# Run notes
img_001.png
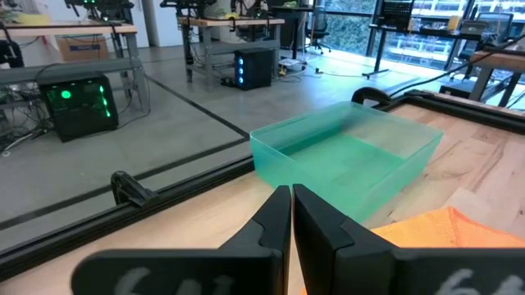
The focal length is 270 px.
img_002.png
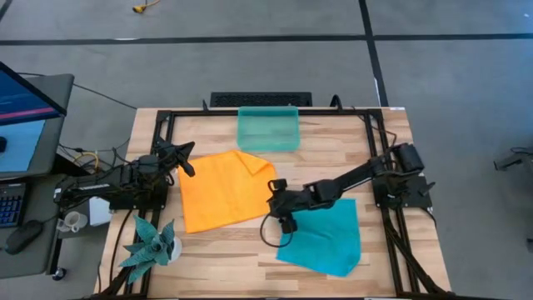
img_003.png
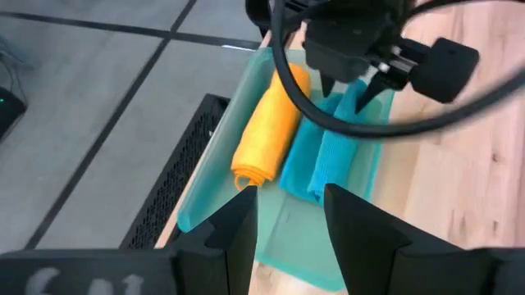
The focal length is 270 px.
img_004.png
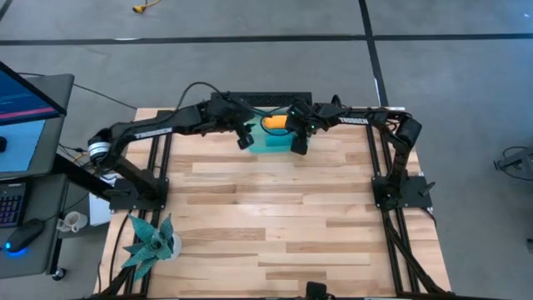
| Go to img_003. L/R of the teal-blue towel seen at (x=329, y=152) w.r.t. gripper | Right. |
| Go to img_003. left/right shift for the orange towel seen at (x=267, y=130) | Left by 8 mm. |
